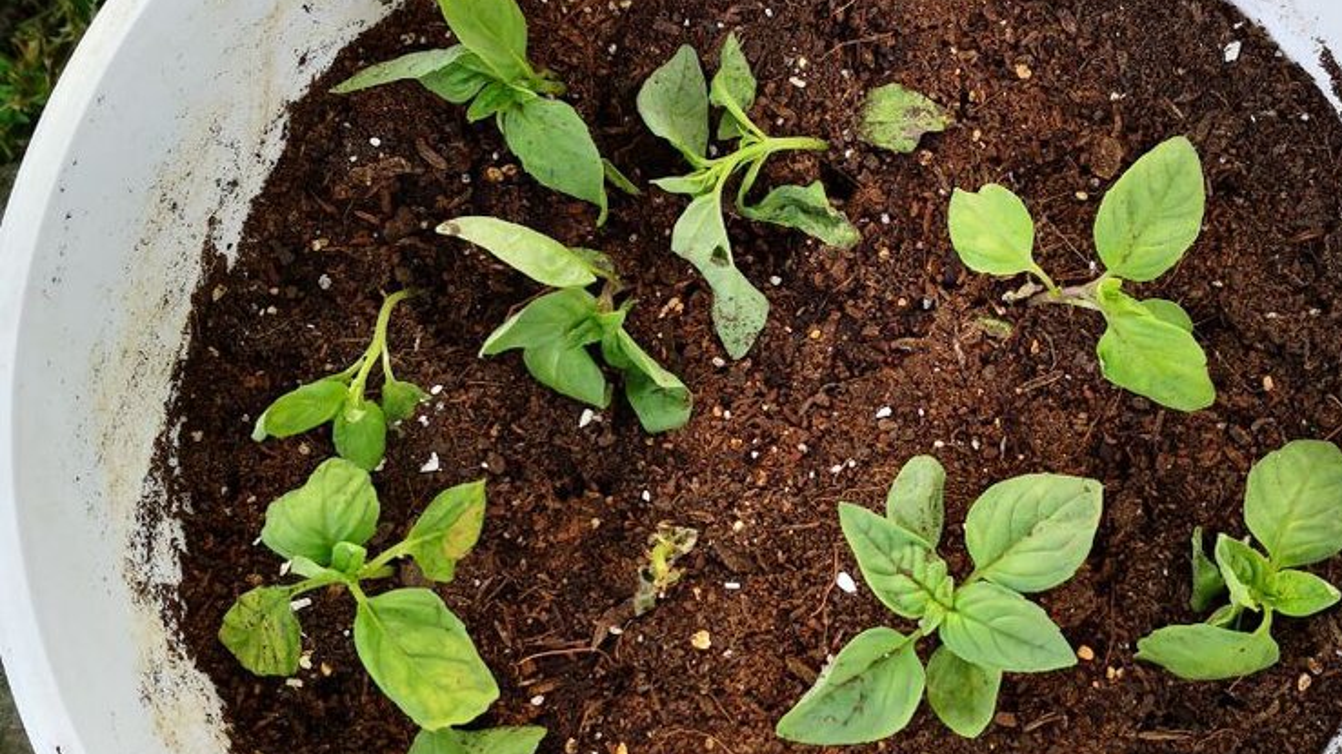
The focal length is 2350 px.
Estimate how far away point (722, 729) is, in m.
0.61
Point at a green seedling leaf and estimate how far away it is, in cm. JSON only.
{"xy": [528, 251], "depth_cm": 57.9}
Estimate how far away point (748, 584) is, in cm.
61.9
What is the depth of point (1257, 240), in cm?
62.0
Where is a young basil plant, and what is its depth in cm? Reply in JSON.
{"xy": [948, 607], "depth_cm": 57.0}
